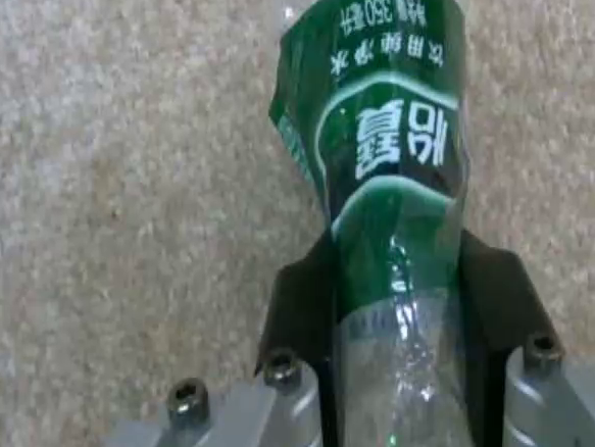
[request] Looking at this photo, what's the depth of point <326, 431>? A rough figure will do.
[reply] ~98 mm.
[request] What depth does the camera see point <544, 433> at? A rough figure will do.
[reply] ~84 mm.
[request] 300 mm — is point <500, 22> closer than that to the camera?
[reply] Yes.
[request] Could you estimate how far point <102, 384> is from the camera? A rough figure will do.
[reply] ~146 mm.
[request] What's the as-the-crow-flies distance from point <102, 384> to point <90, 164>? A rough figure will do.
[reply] ~50 mm.
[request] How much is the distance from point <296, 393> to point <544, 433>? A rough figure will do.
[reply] ~44 mm.
